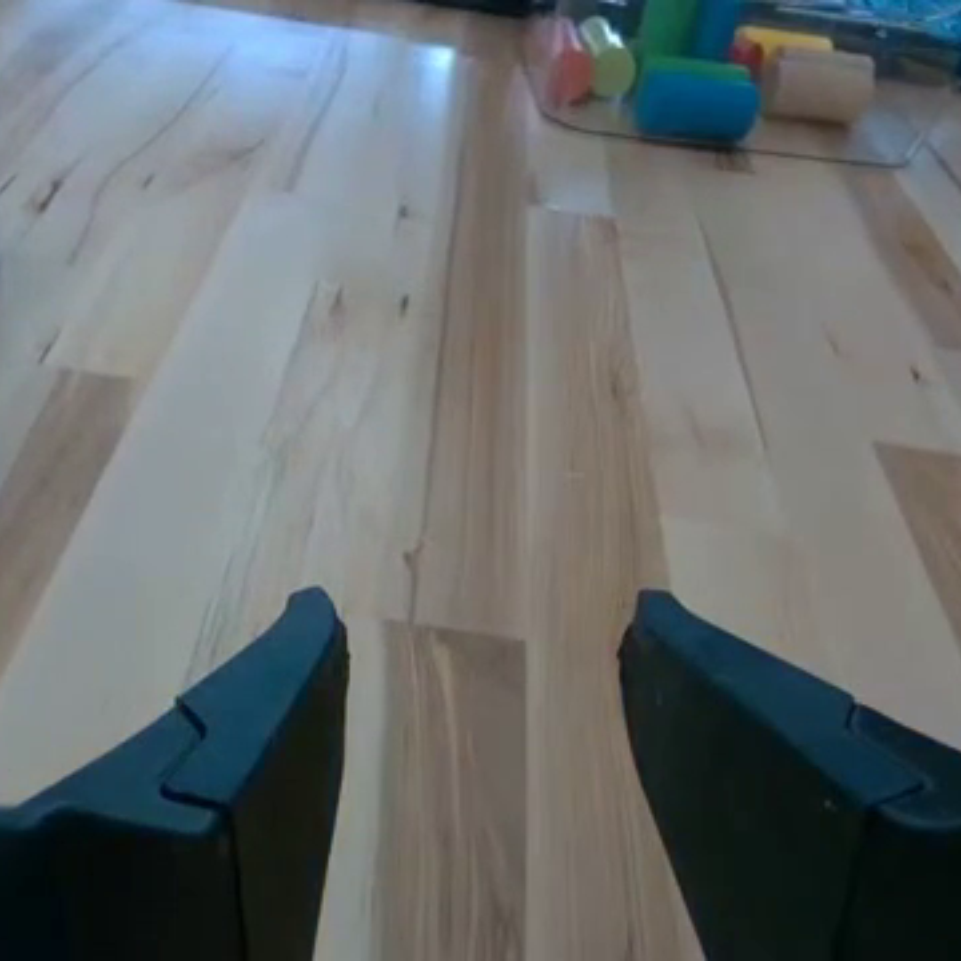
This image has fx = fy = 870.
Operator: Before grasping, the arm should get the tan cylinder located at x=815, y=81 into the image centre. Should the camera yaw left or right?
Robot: Right.
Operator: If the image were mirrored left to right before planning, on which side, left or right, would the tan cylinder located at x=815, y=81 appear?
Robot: Left.
